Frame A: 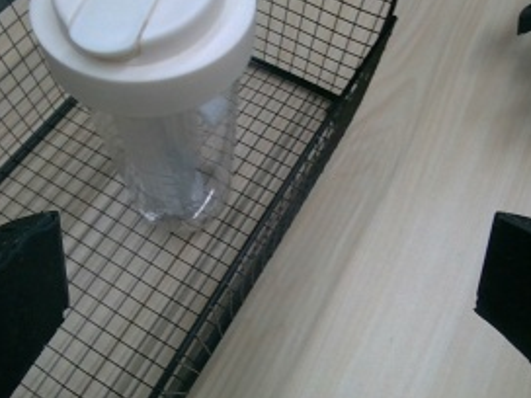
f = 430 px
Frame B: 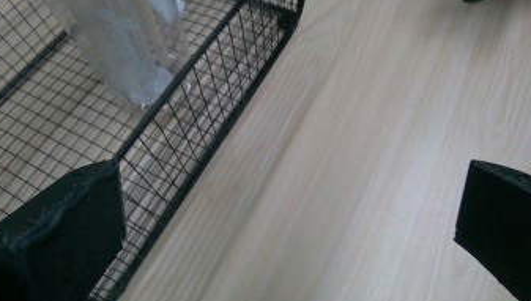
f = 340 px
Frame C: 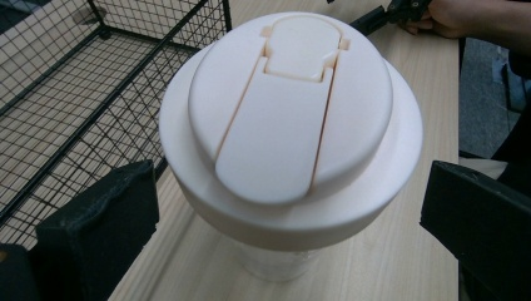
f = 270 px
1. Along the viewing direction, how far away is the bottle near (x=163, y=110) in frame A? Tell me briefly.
About 6.2 in from the camera.
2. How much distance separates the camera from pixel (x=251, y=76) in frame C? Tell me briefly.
It's 3.2 in away.
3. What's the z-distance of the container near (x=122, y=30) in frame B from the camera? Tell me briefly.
About 8.6 in from the camera.
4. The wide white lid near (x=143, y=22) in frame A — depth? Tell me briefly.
That's 5.6 in.
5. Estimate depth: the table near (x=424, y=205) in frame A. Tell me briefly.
Somewhere near 13.1 in.
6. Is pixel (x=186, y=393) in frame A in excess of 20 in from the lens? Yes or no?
No
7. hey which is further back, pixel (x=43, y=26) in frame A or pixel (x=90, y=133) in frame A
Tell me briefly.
Farther: pixel (x=90, y=133) in frame A
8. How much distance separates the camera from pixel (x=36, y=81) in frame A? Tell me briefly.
13.7 in, roughly.
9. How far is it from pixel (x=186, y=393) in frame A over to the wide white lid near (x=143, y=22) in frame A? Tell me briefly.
Around 8.6 in, point to point.
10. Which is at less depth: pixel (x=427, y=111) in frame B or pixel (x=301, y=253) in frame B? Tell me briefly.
Closer: pixel (x=301, y=253) in frame B
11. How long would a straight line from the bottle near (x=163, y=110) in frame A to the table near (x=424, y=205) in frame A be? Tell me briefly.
Best guess: 9.4 in.
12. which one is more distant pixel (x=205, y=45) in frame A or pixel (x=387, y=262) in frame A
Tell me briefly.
Pixel (x=387, y=262) in frame A is the farther one.
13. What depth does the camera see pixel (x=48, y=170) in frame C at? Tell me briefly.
It's roughly 5.9 in from the lens.
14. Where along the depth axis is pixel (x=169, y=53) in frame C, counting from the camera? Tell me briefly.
Maybe 14.1 in.
